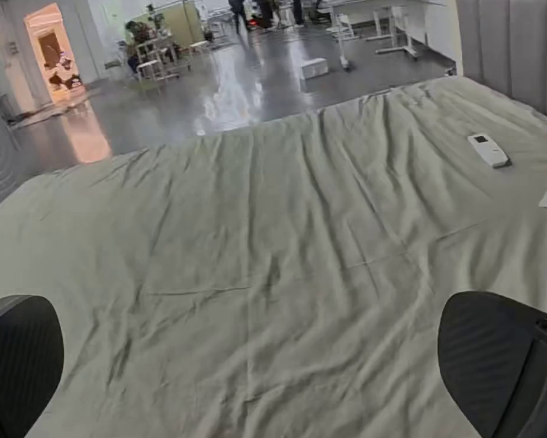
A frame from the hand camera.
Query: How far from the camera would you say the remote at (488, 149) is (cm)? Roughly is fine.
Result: 69 centimeters.
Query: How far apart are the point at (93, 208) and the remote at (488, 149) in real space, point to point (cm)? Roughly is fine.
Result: 109 centimeters.
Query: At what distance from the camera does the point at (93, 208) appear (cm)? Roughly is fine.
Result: 92 centimeters.
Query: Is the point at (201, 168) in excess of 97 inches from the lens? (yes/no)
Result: No.
